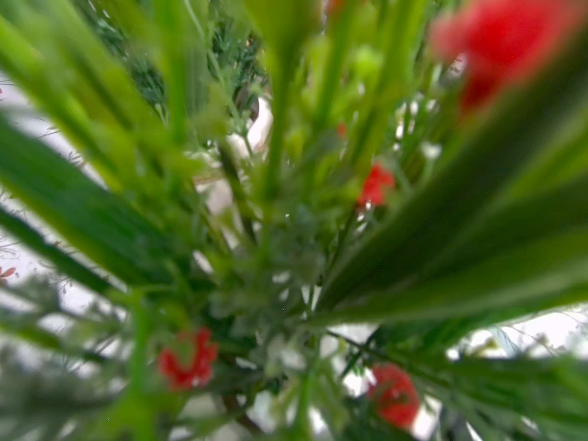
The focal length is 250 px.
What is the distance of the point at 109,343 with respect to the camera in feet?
0.281

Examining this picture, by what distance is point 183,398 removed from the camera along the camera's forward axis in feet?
0.355

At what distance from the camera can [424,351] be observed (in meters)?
0.135

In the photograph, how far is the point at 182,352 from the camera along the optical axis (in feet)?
0.294

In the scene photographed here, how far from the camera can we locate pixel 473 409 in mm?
67

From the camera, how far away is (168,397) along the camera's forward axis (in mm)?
87

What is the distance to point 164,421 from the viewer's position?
88 mm

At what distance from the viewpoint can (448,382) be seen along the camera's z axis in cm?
7.8

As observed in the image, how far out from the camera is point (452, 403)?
76 millimetres
